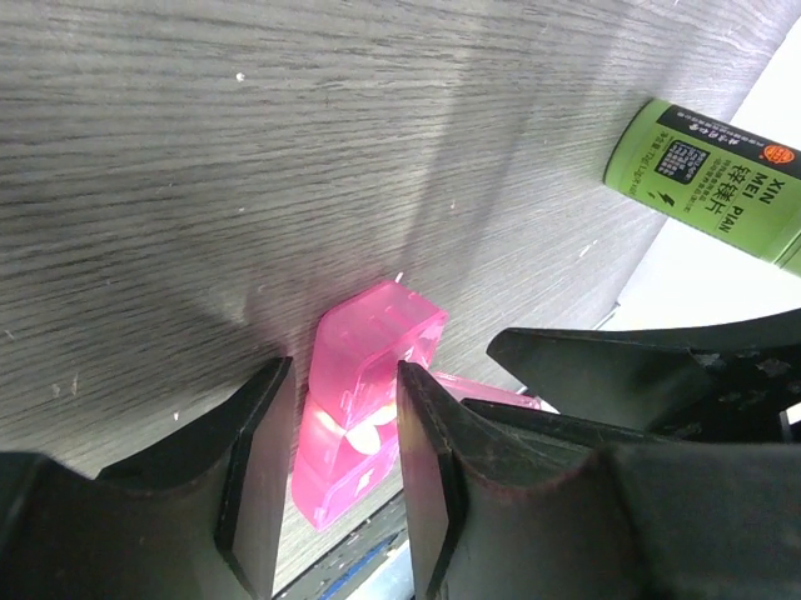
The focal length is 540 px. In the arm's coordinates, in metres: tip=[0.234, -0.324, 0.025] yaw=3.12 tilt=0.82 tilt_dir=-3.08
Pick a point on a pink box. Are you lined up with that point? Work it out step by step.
Pink box: at (383, 328)
Where the gripper would land if lowered vertically: (339, 367)
Error right in the image ≈ 0.012 m
Error up in the image ≈ 0.011 m
Image right, in the arm's axes = (cos(yaw), sin(yaw)) = (cos(3.12), sin(3.12)) = (-1.000, 0.022)
Image up, in the arm's axes = (-sin(yaw), cos(yaw)) = (-0.022, -1.000)
Move = error right * image right + error up * image up = 0.012 * (-1.000, 0.022) + 0.011 * (-0.022, -1.000) = (-0.012, -0.011) m
Goal = tip + move = (0.234, -0.324) + (-0.012, -0.011) = (0.222, -0.335) m
Distance to move = sqrt((-0.012)^2 + (-0.011)^2) = 0.016 m
Lined up (within 0.02 m)? 0.016 < 0.02, so yes
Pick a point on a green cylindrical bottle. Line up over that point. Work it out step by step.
Green cylindrical bottle: at (781, 203)
Where the gripper would land if lowered vertically: (339, 367)
Error right in the image ≈ 0.203 m
Error up in the image ≈ -0.017 m (measured in the arm's xy plane; from this camera angle, the point appears above the landing spot)
Image right, in the arm's axes = (cos(yaw), sin(yaw)) = (cos(3.12), sin(3.12)) = (-1.000, 0.022)
Image up, in the arm's axes = (-sin(yaw), cos(yaw)) = (-0.022, -1.000)
Move = error right * image right + error up * image up = 0.203 * (-1.000, 0.022) + (-0.017) * (-0.022, -1.000) = (-0.203, 0.021) m
Goal = tip + move = (0.234, -0.324) + (-0.203, 0.021) = (0.031, -0.303) m
Distance to move = sqrt((-0.203)^2 + 0.021^2) = 0.204 m
Lined up to begin with (within 0.02 m)? 0.204 >= 0.02, so no
